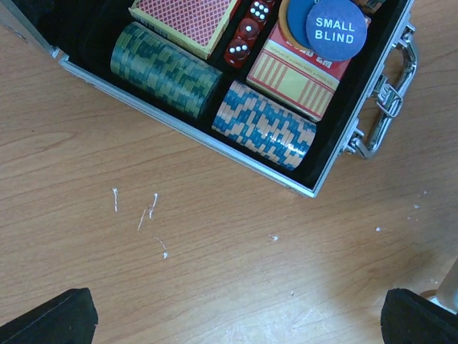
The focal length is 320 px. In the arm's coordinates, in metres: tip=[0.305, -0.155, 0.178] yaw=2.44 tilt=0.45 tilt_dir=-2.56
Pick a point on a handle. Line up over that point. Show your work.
Handle: pixel (388, 96)
Where the gripper would land: (210, 236)
Offset right in the image ≈ 0.142 m
Offset up in the image ≈ 0.115 m
Image right, in the arm's axes = (cos(yaw), sin(yaw)) = (cos(2.44), sin(2.44)) = (-0.764, 0.645)
Image up, in the arm's axes = (-sin(yaw), cos(yaw)) = (-0.645, -0.764)
Move = offset right × image right + offset up × image up = 0.142 × (-0.764, 0.645) + 0.115 × (-0.645, -0.764) = (-0.183, 0.004) m
New position = tip + move = (0.305, -0.155) + (-0.183, 0.004) = (0.122, -0.151) m
Length of the move = √((-0.183)² + 0.004²) = 0.183 m
Already lined up (within 0.02 m)? 0.183 ≥ 0.02, so no
